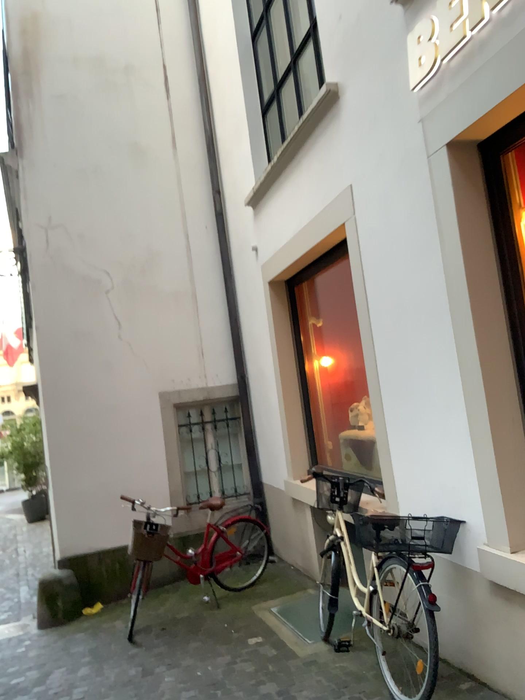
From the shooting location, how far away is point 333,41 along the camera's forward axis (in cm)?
377

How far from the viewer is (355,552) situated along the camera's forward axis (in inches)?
138

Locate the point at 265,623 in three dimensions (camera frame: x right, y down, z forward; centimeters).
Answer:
(3, 214, 444)

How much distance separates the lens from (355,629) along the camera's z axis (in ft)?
12.5

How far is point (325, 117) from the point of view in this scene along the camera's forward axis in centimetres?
409

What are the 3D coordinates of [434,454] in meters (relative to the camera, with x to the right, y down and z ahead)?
(0.94, 0.60, 3.15)

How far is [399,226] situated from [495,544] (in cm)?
172

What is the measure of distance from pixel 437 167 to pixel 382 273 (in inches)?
32.1

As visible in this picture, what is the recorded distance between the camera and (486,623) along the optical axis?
2.86 metres

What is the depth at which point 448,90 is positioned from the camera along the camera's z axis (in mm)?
2711

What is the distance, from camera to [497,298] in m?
2.78

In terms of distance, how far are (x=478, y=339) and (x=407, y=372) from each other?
0.64 m

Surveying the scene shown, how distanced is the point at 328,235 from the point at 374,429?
1.43m

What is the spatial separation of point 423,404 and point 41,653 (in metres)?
3.66

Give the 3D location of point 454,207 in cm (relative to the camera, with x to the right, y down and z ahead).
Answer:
(93, -65, 280)

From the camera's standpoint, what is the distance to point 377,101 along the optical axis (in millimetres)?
3361

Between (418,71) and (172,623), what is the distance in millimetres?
4436

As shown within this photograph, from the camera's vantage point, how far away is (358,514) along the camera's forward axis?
339 centimetres
